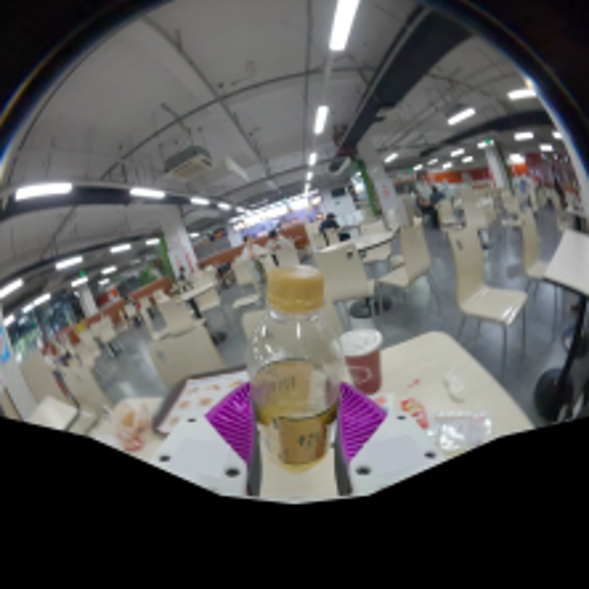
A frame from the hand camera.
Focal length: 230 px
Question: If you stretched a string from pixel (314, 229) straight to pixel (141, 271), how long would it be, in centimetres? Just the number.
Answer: 601.5

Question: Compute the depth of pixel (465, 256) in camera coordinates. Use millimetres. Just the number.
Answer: 1014

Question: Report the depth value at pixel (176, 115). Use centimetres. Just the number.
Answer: 247.3

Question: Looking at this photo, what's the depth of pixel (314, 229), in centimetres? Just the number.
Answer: 619.2

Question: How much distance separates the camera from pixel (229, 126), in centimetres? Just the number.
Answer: 346.6

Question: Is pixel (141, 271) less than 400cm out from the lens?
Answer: Nope.

